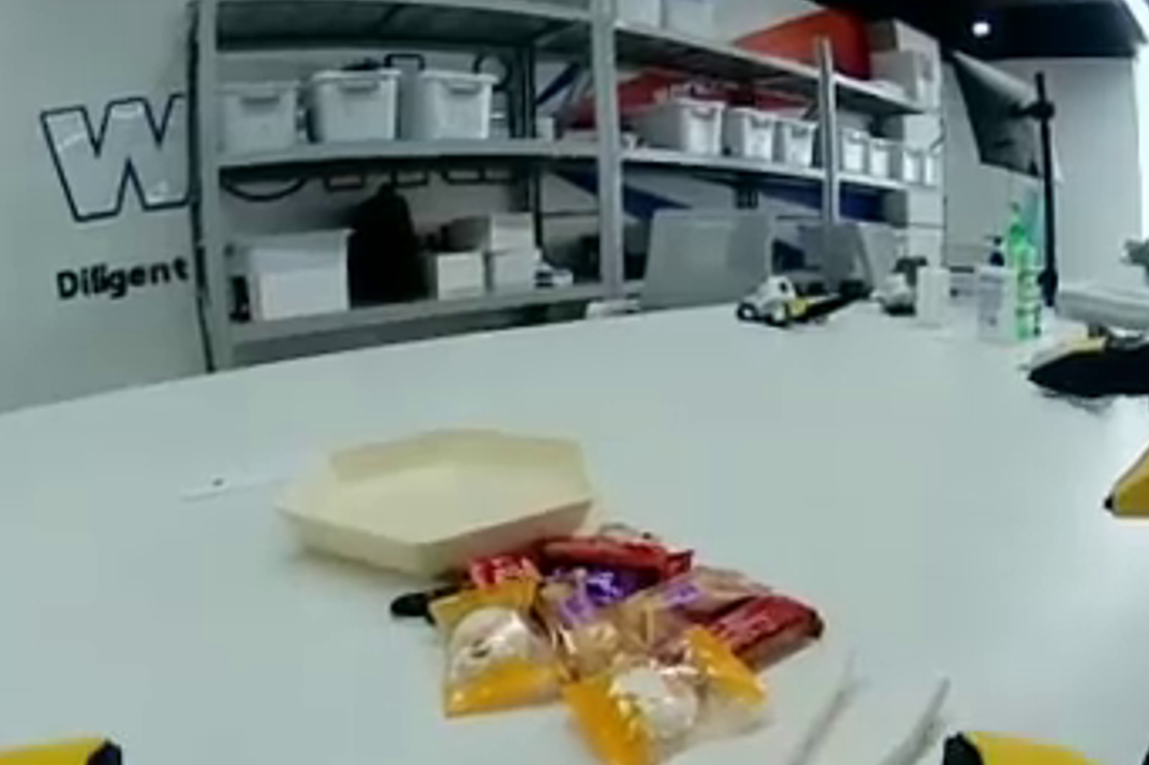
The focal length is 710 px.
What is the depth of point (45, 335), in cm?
213.8
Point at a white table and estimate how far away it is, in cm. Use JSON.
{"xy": [116, 604], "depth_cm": 35.7}
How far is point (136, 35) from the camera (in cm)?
205.9
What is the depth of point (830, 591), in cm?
35.1
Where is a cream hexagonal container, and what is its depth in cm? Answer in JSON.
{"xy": [436, 497], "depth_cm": 49.6}
